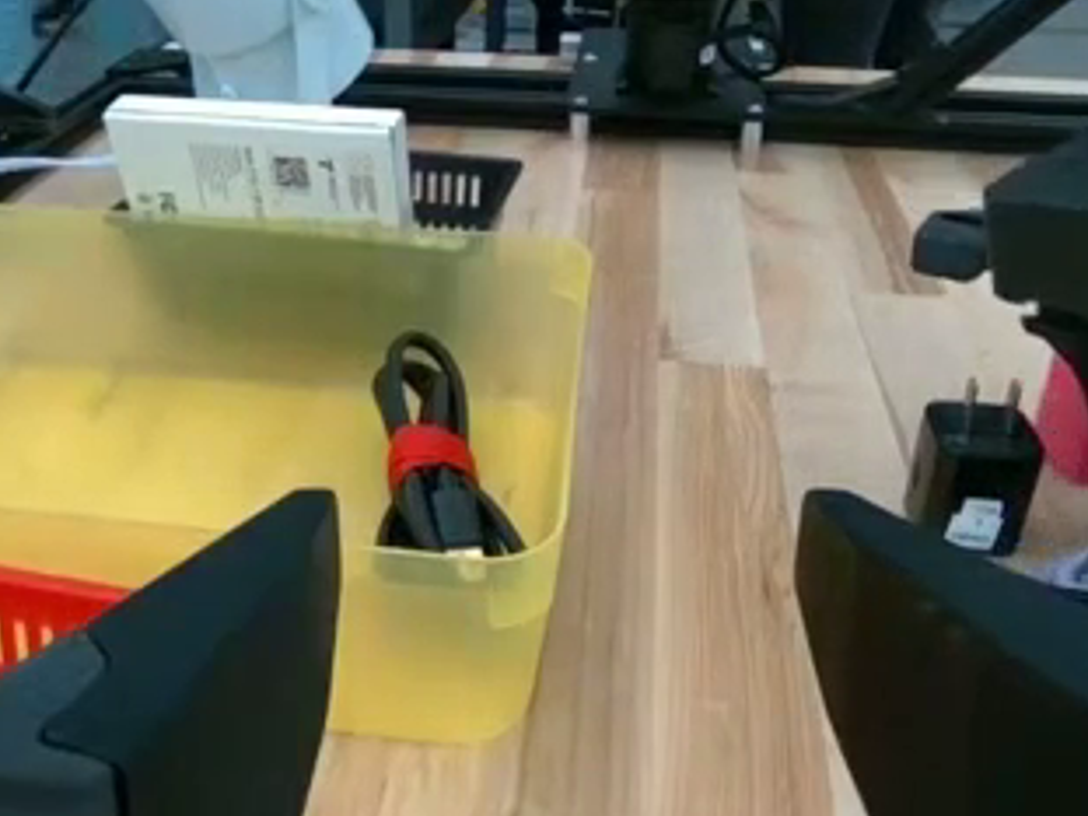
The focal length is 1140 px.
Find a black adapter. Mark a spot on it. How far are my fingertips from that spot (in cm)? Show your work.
Where the fingertips would meet: pixel (580, 548), depth: about 11.0 cm
Black adapter: pixel (974, 474), depth: about 35.0 cm
Ahead = object depth - fingertip depth = 35.0 - 11.0 = 24.0 cm
Right of the fingertips: about 14.5 cm
Down from the fingertips: about 2.0 cm
Distance = sqrt(ahead^2 + right^2 + down^2) = sqrt(24.0^2 + 14.5^2 + 2.0^2) = 28.1 cm
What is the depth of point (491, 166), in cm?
53.1
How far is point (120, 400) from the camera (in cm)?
43.8
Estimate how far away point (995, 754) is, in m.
0.073
